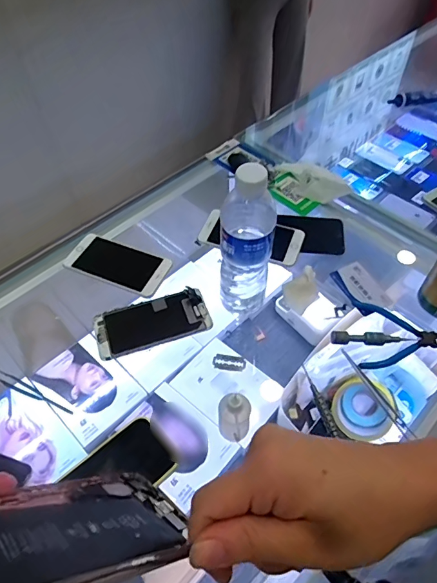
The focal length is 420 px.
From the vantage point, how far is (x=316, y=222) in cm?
66.5

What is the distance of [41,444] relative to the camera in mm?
690

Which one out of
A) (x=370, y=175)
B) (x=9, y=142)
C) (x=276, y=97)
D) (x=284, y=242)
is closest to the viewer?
(x=284, y=242)

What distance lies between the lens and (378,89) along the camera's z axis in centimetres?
247.9

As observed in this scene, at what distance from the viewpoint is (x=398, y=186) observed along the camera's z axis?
3.686 ft

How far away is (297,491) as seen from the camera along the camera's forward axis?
18.5cm

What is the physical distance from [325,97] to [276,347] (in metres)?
2.13

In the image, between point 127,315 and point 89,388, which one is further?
point 89,388

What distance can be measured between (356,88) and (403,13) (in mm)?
405

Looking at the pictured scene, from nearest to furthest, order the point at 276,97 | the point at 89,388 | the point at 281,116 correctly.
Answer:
the point at 89,388 → the point at 276,97 → the point at 281,116

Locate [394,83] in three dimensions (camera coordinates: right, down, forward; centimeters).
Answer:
(103.0, -121.9, 247.2)

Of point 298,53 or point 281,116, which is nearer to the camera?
point 298,53

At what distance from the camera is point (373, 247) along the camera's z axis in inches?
27.39

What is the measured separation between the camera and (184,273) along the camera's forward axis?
3.057 ft

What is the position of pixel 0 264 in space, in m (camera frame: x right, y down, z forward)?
(-0.829, -0.104, 1.608)

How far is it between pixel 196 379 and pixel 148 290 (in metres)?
0.24

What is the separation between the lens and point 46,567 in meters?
0.18

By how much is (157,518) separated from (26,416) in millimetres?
551

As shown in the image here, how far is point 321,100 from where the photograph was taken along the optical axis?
2452 millimetres

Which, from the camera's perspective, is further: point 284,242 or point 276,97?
point 276,97

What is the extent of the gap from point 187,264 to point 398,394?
496mm

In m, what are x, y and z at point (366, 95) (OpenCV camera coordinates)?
(0.865, -1.144, 2.466)

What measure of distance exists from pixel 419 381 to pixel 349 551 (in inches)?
23.75
